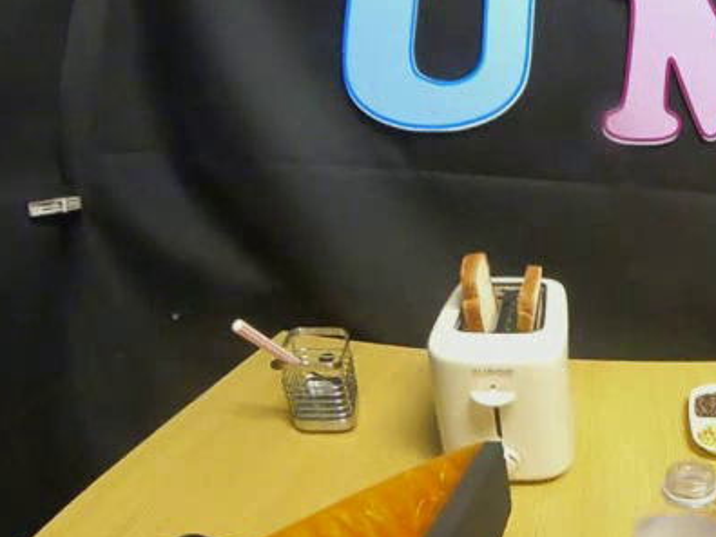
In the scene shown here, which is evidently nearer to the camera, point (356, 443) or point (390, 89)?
point (356, 443)

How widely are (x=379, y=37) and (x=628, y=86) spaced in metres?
0.360

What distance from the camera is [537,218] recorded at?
792mm

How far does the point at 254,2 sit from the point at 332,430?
0.671 m

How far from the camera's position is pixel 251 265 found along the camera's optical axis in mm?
924

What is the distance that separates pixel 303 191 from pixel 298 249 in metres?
0.096

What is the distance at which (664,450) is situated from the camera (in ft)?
1.675

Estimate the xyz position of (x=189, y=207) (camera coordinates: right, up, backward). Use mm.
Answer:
(-280, 96, -926)

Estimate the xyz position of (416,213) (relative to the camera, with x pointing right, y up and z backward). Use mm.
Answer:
(82, 88, -834)

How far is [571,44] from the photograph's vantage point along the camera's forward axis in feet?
2.340

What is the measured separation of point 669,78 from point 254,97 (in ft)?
1.975

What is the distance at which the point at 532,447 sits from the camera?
487 millimetres

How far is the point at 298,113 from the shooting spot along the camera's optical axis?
2.747 feet

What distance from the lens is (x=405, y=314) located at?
0.877 meters

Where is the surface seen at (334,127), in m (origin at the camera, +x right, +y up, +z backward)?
(-0.043, 0.218, -0.829)

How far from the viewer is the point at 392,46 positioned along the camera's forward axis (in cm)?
77.9

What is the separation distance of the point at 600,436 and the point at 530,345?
0.186 m

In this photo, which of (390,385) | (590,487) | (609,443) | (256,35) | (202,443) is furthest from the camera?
(256,35)

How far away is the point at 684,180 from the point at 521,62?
0.300 m

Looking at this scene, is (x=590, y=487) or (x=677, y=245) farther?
(x=677, y=245)

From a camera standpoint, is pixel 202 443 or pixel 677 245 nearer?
pixel 202 443

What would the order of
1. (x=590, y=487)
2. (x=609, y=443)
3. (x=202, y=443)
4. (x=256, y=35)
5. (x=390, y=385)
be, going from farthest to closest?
(x=256, y=35) → (x=390, y=385) → (x=202, y=443) → (x=609, y=443) → (x=590, y=487)

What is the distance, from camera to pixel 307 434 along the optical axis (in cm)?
62.5
